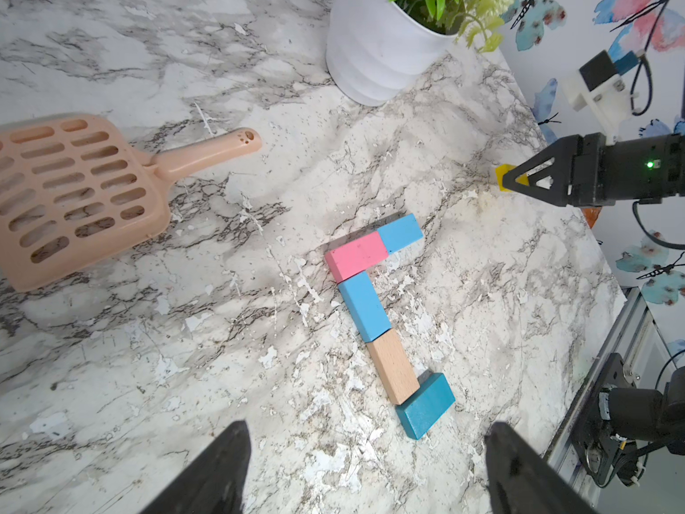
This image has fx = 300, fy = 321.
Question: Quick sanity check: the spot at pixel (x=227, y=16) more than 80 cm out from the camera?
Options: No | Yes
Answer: No

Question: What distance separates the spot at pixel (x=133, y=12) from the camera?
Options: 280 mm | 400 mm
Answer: 280 mm

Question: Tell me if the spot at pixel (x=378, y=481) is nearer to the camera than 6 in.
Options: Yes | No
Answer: No

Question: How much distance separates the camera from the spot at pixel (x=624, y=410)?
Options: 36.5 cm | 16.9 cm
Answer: 36.5 cm

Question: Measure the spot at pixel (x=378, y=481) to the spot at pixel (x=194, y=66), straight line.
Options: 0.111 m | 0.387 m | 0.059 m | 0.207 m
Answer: 0.387 m

